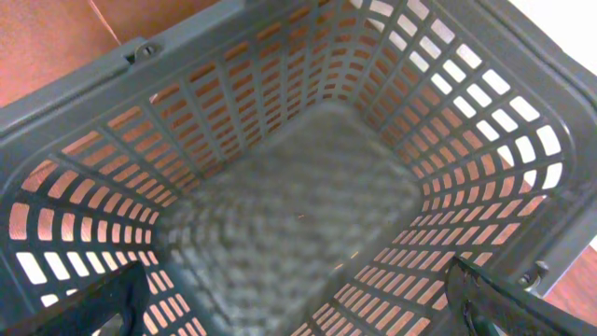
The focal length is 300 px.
**Question:** From the wrist camera view, how far is the grey basket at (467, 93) from the fingertips? Use mm. Leave out the unit.
**Answer:** 294

